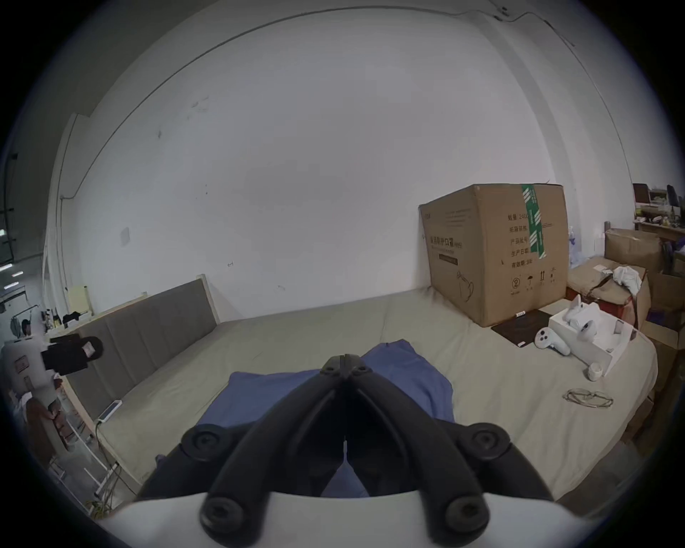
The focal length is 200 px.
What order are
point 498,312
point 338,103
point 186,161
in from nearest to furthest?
point 498,312
point 338,103
point 186,161

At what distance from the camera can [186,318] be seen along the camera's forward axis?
0.988m

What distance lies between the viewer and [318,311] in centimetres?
115.2

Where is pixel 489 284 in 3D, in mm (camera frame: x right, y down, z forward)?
(500, 33, 572)

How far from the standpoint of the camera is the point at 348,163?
3.554 feet

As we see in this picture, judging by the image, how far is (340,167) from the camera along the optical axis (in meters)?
1.090

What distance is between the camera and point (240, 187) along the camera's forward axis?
113.5 centimetres

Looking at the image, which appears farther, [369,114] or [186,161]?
[186,161]

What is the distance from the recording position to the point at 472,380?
39.4 cm

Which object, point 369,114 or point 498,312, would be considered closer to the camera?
point 498,312

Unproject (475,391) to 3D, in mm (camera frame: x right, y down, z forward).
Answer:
(312, 276, 356)

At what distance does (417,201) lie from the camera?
110.8cm

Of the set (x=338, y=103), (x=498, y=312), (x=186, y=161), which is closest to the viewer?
(x=498, y=312)

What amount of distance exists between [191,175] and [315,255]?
3.817ft

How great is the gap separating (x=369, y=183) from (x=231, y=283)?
111.1 centimetres

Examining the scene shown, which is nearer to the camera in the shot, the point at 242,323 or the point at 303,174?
the point at 303,174

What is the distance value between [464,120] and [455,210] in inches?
37.13

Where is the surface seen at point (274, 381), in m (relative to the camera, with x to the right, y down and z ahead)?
(-0.211, 0.333, 0.554)

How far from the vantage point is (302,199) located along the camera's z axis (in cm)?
113.9

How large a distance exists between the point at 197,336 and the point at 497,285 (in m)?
1.580

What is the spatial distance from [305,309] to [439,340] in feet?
2.736

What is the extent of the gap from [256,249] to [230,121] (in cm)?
98.8

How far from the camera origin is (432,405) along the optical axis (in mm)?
350
